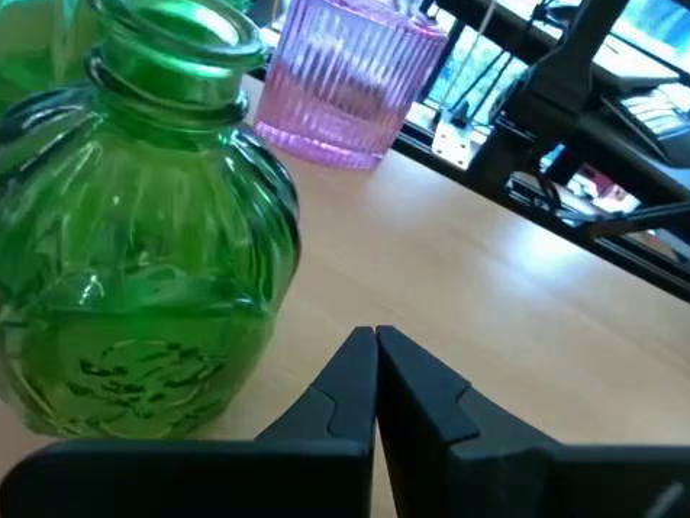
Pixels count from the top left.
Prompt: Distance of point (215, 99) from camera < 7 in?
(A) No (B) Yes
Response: B

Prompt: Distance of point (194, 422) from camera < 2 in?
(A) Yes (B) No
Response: B

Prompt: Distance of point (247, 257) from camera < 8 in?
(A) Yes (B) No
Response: A

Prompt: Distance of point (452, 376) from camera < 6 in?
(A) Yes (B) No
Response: A

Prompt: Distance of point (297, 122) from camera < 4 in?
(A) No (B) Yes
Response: A

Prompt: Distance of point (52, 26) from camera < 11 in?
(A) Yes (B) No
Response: A

